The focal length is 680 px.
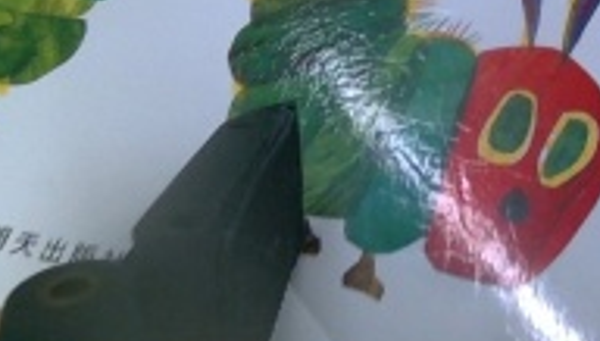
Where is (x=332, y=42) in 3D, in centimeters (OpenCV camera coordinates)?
(0.6, -2.1, 11.0)

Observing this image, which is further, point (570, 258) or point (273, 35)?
point (273, 35)

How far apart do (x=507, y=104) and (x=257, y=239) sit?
0.139 feet

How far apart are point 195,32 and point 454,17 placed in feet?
0.14

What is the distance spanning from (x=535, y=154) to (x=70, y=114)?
74 mm

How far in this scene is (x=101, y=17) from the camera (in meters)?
0.13

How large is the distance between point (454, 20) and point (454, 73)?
1.1 centimetres

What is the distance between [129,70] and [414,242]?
5.7 centimetres

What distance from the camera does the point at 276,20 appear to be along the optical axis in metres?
0.12

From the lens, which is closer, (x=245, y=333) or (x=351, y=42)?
(x=245, y=333)

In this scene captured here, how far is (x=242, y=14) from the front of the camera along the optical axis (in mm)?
119

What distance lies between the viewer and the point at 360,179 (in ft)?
0.32

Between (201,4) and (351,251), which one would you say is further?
(201,4)

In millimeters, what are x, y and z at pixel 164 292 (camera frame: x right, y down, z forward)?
(-12, 11, 65)

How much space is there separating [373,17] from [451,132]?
1.04 inches

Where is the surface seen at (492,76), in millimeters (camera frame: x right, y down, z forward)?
(29, -14, 99)

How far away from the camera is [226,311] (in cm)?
6.9

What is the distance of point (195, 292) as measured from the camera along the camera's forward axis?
0.07 meters

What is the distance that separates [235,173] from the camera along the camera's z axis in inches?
3.12

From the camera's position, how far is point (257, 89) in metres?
0.11

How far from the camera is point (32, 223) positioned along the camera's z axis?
0.361 ft
